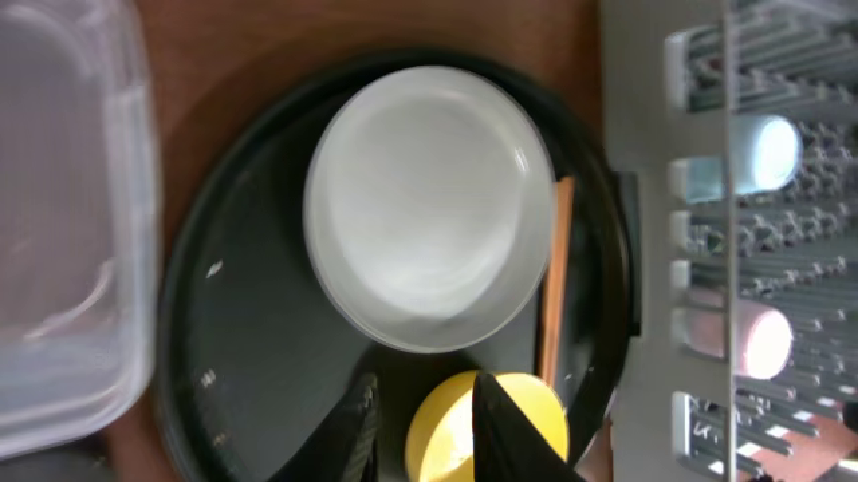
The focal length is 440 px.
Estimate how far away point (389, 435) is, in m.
0.301
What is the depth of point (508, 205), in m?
0.337
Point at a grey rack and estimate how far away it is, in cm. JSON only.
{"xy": [670, 134], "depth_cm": 34.6}
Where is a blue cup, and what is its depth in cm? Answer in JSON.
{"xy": [771, 151], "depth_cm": 32.8}
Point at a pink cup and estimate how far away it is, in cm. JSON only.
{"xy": [751, 338], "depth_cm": 33.3}
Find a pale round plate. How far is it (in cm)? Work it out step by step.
Location: (426, 208)
Endpoints: (429, 66), (429, 352)
Apparent size = 352 − 66 = 286 px
Actual size ≈ 18.9 cm
Distance from the camera = focal length × actual size / apparent size = 440 × 18.9 / 286 = 29.1 cm
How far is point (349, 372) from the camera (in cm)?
28.5
